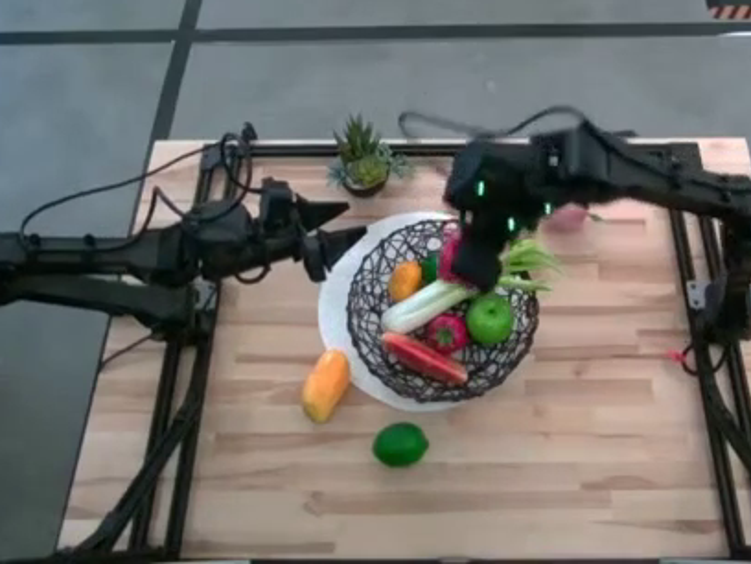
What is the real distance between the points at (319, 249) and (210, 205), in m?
0.140
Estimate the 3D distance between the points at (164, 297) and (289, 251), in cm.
25.5
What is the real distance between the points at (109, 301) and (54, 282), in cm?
7.5
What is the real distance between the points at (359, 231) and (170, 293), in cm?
34.0
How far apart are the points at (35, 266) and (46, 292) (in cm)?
10.5
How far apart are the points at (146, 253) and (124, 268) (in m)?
0.034
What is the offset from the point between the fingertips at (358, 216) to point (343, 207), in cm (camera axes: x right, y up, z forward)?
-2.5, 1.4, 2.6
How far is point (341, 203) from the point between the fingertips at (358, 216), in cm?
4.0
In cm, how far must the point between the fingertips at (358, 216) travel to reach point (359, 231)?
4.4
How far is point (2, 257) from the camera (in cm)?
70.7
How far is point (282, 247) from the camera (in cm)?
78.9
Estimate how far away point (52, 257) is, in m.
0.722
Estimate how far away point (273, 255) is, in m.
0.789
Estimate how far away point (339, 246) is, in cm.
80.0
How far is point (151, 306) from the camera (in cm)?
89.6
